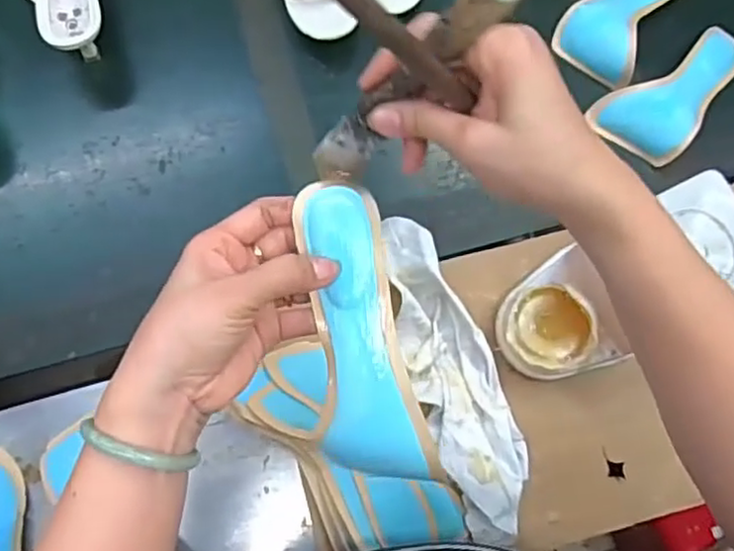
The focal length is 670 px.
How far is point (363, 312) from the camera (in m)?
0.35
